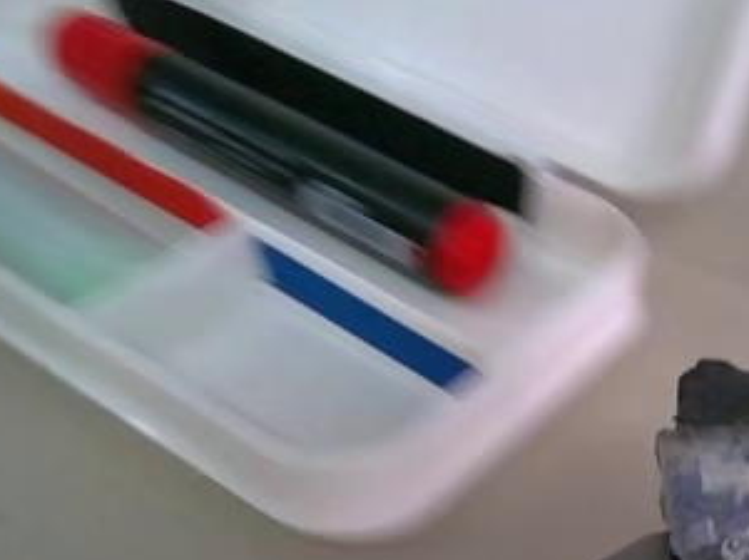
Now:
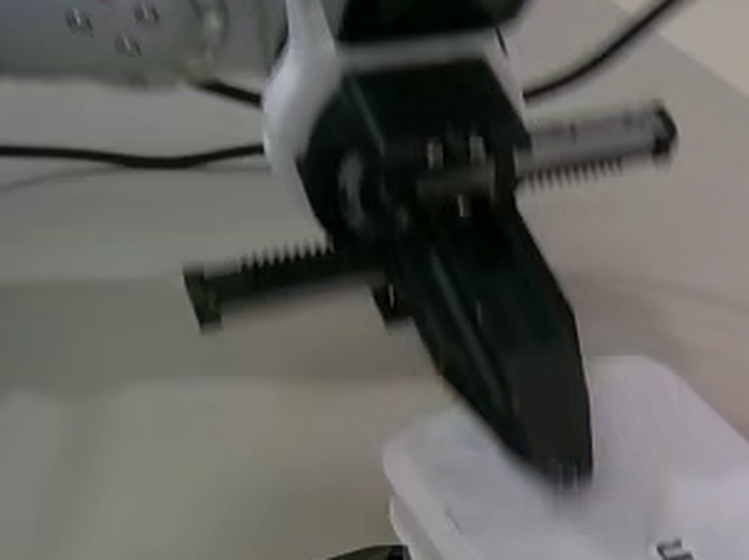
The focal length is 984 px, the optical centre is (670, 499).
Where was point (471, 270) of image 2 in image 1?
out of view
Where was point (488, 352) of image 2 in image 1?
out of view
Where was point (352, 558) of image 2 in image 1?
on the gripper
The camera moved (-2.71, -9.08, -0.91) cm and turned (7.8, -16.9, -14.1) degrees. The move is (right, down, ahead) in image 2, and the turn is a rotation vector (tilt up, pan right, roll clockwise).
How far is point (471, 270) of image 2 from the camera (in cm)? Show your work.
Match in image 1: out of view, so can't triangulate
Depth by eye ≈ 21.3 cm
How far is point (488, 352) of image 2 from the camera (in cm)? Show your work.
Match in image 1: out of view, so can't triangulate
Depth by eye ≈ 20.5 cm
